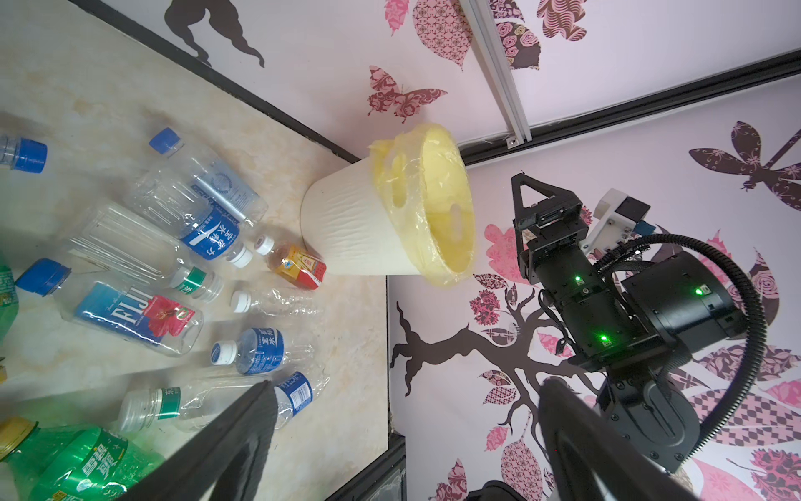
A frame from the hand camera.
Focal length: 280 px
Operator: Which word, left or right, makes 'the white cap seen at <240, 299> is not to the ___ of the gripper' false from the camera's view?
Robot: Left.
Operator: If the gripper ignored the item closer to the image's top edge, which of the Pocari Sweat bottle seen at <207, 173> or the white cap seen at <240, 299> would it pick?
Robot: The white cap.
